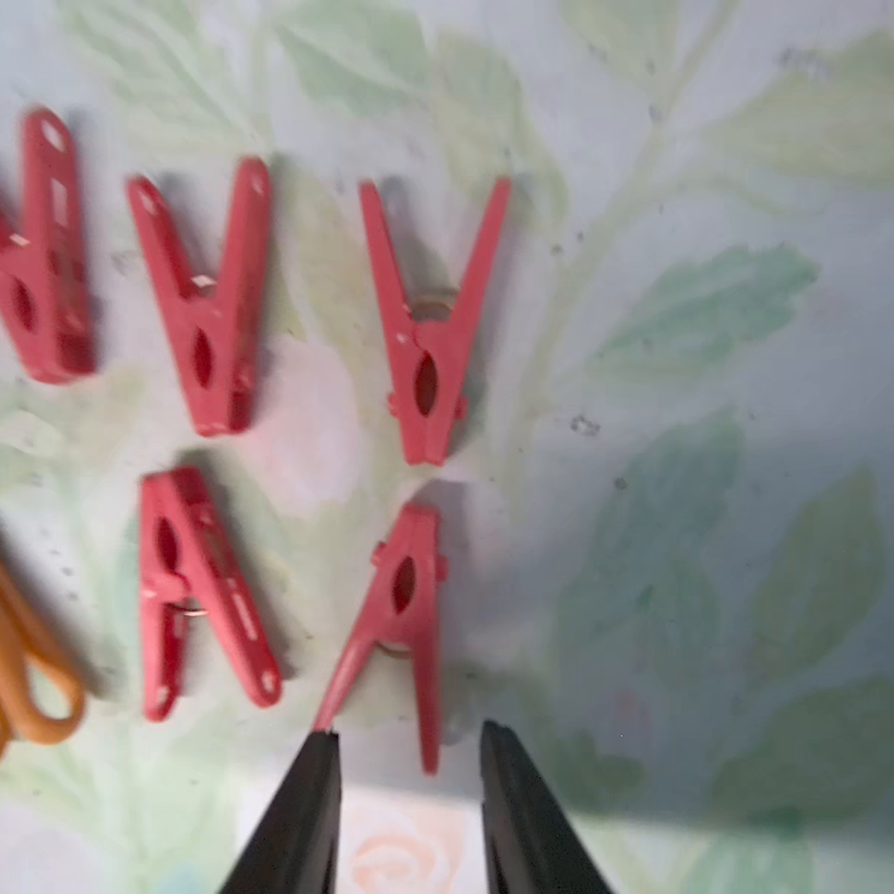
Which side of the red clothespin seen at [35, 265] do I put my fingers on to slide it closer to the gripper, right or left, in the camera view?
A) right
B) left
B
Right or left: which direction should I push the red clothespin to close its gap with the photo's centre line?
A) left
B) right
B
